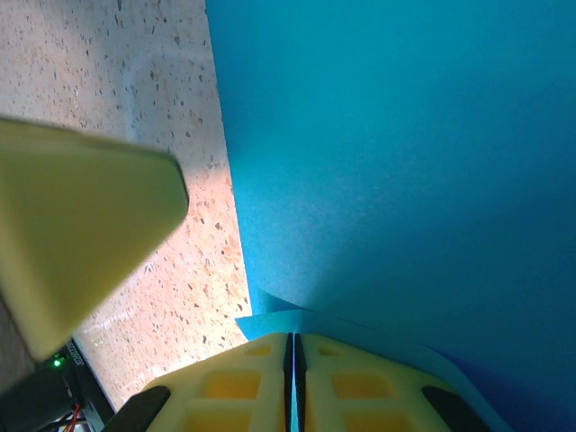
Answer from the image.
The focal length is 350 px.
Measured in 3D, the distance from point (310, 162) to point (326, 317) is 37 millimetres.
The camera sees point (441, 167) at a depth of 57 millimetres.
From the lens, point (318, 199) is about 78 millimetres away.
